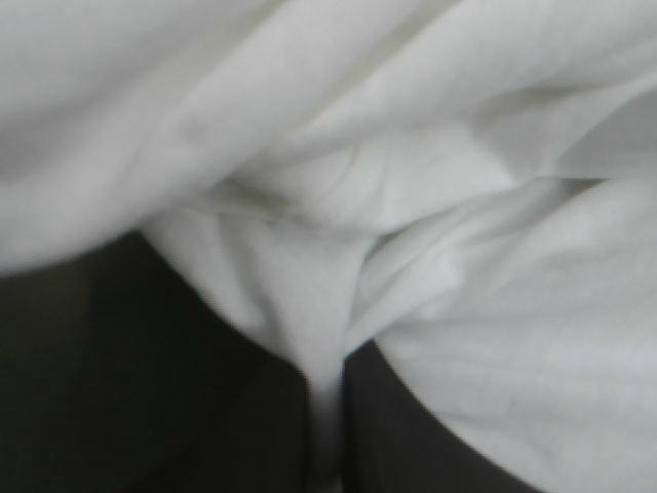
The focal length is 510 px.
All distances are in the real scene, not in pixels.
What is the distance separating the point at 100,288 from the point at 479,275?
9.6cm

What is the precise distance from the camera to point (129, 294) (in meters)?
0.13

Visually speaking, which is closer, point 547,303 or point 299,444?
point 299,444

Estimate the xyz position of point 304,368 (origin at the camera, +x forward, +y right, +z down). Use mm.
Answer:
(92, -4, 27)

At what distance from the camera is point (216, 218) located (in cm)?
12.0

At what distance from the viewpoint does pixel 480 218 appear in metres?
0.13

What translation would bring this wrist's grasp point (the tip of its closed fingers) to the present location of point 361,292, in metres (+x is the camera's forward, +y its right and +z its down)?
(0.003, 0.007, -0.014)

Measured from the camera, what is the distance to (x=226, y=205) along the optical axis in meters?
0.12

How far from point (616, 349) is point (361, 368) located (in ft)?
0.27

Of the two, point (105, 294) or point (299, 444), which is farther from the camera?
point (105, 294)

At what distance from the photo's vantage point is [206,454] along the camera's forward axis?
0.07 metres

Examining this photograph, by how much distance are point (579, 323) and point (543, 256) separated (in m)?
0.02

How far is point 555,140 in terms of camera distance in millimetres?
124

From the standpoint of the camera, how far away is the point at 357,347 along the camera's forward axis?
0.327 ft

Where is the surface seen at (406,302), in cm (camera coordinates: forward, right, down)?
(12.2, 1.9, 2.0)

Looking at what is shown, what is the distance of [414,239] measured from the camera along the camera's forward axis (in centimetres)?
12.6

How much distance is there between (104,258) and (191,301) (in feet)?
0.08

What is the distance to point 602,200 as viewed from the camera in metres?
0.13

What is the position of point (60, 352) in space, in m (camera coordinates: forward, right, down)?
(0.131, -0.067, 0.034)

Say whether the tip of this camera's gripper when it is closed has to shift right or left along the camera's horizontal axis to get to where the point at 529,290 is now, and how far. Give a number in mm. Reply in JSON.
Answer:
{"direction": "right", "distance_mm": 52}

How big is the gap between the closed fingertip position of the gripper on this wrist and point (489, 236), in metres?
0.05

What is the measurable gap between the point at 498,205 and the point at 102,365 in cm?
11.0

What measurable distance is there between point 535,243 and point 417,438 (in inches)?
3.04

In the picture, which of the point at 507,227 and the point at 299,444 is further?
the point at 507,227
